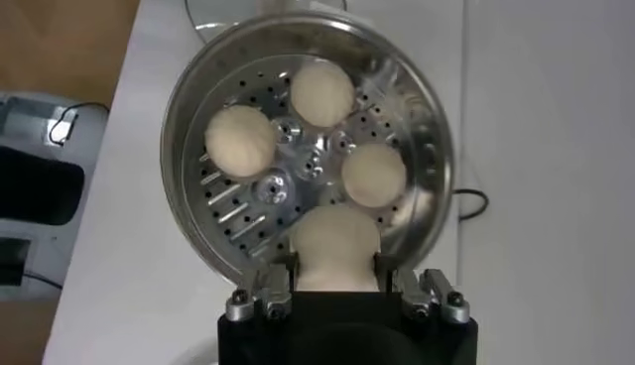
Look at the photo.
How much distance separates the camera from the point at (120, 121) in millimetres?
485 mm
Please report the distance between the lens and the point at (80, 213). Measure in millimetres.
885 mm
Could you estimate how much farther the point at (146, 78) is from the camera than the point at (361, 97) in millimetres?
104 mm
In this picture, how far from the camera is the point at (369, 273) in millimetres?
230 mm
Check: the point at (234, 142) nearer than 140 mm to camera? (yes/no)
no
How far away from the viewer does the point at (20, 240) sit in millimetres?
849 mm
